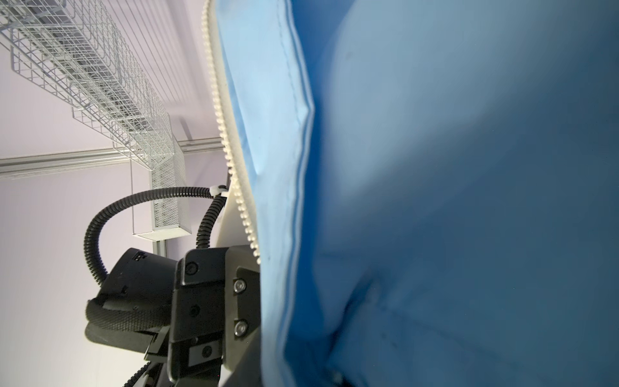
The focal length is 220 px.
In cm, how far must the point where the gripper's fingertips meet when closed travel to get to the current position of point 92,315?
17.1

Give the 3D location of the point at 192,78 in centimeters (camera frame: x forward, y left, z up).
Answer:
(52.5, 29.1, 24.4)

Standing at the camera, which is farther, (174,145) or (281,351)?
(174,145)

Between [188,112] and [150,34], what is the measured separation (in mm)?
228

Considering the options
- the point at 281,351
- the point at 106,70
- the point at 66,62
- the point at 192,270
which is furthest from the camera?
the point at 106,70

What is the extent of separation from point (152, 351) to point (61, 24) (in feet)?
1.61

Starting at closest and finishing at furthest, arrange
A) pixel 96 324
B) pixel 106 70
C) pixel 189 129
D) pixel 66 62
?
pixel 96 324 → pixel 66 62 → pixel 106 70 → pixel 189 129

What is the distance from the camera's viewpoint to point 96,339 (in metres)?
0.16

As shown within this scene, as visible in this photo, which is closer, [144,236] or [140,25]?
[140,25]

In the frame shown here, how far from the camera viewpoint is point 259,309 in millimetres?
121

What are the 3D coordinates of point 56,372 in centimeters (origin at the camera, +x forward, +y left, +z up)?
(54.1, 63.7, -43.3)

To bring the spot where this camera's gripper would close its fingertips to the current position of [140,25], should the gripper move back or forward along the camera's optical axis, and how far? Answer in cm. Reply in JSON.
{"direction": "forward", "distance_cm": 30.2}

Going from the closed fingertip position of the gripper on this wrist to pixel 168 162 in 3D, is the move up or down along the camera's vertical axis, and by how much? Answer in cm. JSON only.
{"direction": "up", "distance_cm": 11.1}

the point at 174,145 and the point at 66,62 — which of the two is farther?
the point at 174,145

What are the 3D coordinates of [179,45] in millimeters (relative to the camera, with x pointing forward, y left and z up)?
(447, 276, 272)

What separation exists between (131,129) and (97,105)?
110mm

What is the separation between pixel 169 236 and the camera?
0.61m

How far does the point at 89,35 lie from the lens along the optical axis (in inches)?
15.30

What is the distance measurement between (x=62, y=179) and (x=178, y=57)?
55.5cm

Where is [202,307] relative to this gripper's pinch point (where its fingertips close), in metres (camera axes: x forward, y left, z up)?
(0.028, 0.061, -0.014)

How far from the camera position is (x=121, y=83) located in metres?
0.47

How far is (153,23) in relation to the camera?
399mm

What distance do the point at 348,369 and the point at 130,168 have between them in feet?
2.91

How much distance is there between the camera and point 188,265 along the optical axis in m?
0.13

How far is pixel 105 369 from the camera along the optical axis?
560 mm

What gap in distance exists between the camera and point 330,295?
0.08 m

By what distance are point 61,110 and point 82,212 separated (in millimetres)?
288
